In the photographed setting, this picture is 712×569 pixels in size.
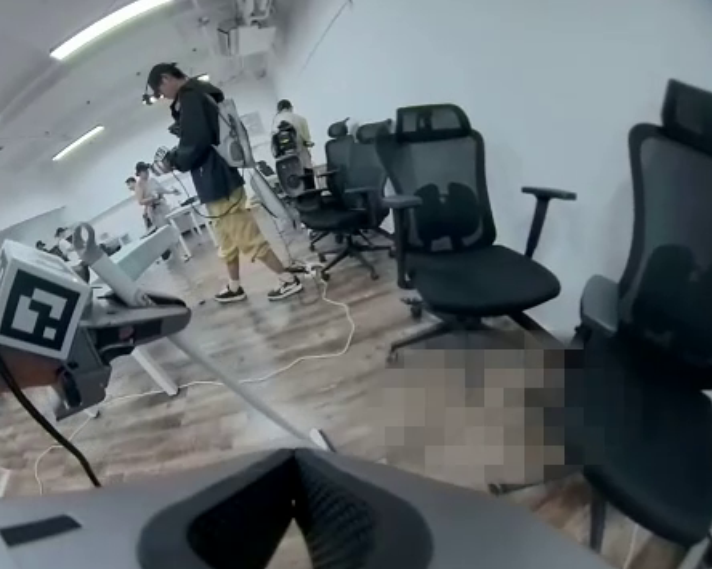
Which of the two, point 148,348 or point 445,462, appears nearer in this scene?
point 445,462

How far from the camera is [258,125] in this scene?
4.797m

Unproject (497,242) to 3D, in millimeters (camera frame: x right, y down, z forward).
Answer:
(777, -242, 1309)

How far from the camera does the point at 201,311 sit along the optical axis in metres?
1.785

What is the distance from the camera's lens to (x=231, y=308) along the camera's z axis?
175.9 centimetres

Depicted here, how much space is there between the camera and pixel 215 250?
3.306 metres

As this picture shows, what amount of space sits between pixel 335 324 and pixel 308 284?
0.586 meters

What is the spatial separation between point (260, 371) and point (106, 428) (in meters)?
1.062

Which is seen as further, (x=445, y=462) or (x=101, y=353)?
(x=445, y=462)

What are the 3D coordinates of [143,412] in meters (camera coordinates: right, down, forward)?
(-1.171, 0.693, 0.887)

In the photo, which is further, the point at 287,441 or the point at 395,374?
the point at 395,374

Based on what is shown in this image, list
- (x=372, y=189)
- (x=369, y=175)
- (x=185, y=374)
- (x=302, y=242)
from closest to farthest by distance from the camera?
(x=185, y=374) → (x=372, y=189) → (x=369, y=175) → (x=302, y=242)

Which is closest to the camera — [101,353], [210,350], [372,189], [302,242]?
[101,353]

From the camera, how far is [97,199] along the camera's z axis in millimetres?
3508

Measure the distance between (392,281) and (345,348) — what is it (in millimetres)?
721

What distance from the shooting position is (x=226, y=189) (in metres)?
1.314

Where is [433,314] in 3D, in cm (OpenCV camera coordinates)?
(45.1, 16.6, 140.7)

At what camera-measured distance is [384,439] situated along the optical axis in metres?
0.801

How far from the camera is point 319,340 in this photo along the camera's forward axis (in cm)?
132.3

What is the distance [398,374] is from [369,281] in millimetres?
880

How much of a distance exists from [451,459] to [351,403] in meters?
0.450

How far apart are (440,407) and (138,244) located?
1.887m

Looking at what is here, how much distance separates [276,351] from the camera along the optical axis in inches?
50.11
